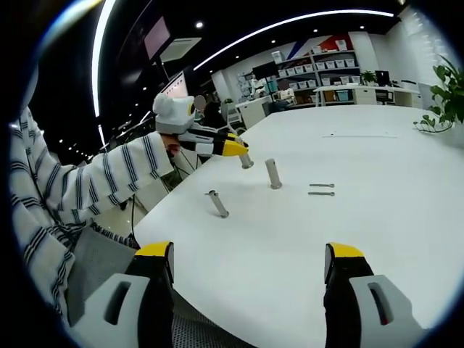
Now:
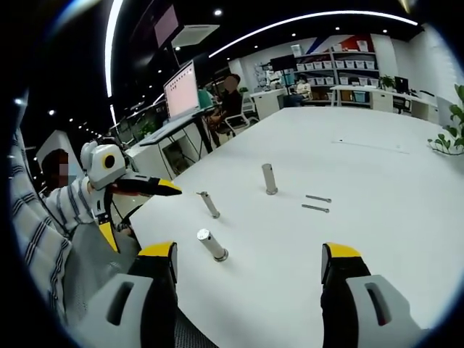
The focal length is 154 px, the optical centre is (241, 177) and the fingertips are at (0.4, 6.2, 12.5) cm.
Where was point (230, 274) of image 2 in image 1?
[237, 271]
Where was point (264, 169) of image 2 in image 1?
[267, 164]
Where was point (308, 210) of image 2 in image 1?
[314, 197]
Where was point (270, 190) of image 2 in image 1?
[274, 184]
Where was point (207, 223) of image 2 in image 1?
[216, 223]
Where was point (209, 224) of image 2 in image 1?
[218, 223]
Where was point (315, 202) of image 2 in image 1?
[319, 189]
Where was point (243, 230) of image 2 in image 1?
[253, 224]
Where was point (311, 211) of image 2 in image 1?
[316, 197]
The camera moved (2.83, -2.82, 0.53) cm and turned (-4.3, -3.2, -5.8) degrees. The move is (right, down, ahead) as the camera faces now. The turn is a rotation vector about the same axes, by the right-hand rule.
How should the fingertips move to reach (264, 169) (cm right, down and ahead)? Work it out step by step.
Same point in image 1: (267, 164)
Lens distortion: small
Without the rotation = (267, 164) rotated by (4.3, 3.2, 5.8) degrees = (278, 155)
Parallax in x = 278 - 264 = 14 px
Pixels from centre = 278 - 241 = 37 px
Depth = (focal length * move right - pixels from centre * move ahead) / parallax = (154 * 2.83 - 37 * 0.53) / 14 = (435.82 - 19.61) / 14 = 416.21 / 14 = 29.7 cm
Right of the camera: about 4.4 cm
Down from the camera: about -1.7 cm
From the fingertips = (right, down, depth) - fingertips = (4.4, -1.7, 29.7) - (0.4, 6.2, 12.5) = (4.0, -7.9, 17.2) cm
Between the fingers? no
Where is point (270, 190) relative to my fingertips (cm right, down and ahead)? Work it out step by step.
Same point in image 1: (274, 184)
Lens distortion: small
Without the rotation = (274, 184) rotated by (4.3, 3.2, 5.8) degrees = (283, 176)
Parallax in y = 176 - 190 = -14 px
Pixels from centre = 176 - 177 = -1 px
Depth = (focal length * move down - pixels from centre * move ahead) / parallax = (154 * (-2.82) - (-1) * 0.53) / (-14) = (-434.28 - (-0.53)) / (-14) = -433.75 / (-14) = 31.0 cm
Right of the camera: about 5.7 cm
Down from the camera: about 2.5 cm
From the fingertips = (right, down, depth) - fingertips = (5.7, 2.5, 31.0) - (0.4, 6.2, 12.5) = (5.3, -3.7, 18.5) cm
Between the fingers? no
